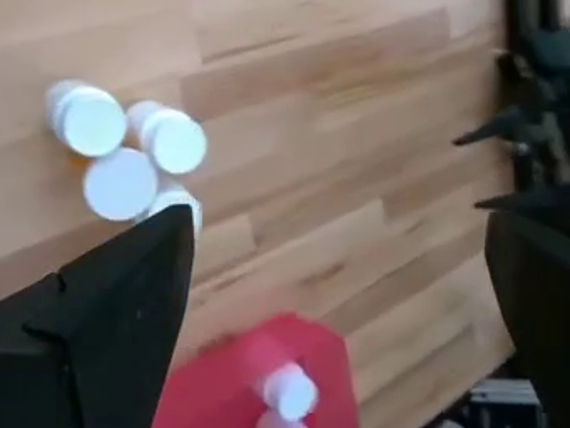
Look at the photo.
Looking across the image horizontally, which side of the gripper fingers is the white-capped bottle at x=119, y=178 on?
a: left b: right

a

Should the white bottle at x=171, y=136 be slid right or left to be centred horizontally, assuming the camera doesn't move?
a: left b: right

b

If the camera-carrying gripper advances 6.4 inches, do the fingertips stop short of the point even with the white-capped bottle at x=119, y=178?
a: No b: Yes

b

